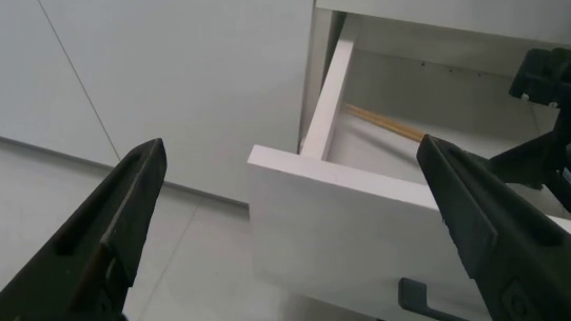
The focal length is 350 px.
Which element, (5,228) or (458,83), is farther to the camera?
(5,228)

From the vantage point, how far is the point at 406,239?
0.803 feet

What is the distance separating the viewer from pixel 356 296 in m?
0.333

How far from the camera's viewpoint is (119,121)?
1.914 feet

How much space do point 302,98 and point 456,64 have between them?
1.041ft

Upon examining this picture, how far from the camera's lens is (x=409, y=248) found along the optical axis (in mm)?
253

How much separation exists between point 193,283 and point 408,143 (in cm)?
44.9

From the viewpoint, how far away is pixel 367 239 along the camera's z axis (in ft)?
0.848

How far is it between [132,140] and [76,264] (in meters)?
0.595

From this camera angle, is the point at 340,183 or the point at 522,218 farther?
the point at 340,183

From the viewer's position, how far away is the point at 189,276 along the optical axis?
642mm

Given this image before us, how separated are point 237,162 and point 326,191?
367mm

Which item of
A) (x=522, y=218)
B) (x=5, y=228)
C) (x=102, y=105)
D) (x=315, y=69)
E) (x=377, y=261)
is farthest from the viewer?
(x=5, y=228)

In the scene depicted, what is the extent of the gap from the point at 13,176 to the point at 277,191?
0.837 m

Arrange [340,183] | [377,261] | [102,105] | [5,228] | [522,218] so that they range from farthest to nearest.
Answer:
[5,228], [102,105], [377,261], [340,183], [522,218]

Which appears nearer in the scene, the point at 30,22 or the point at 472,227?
the point at 472,227

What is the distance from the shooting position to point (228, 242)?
2.257 feet

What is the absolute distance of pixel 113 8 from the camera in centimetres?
42.1

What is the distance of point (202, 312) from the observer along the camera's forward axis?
605 millimetres

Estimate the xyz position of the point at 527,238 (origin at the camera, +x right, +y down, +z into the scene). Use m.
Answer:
(0.056, 0.018, 0.082)

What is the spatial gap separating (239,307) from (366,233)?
0.442 m

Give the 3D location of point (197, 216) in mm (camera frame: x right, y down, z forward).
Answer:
(-187, 117, 720)

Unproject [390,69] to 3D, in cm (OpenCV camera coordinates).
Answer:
(17.3, -15.1, 58.8)
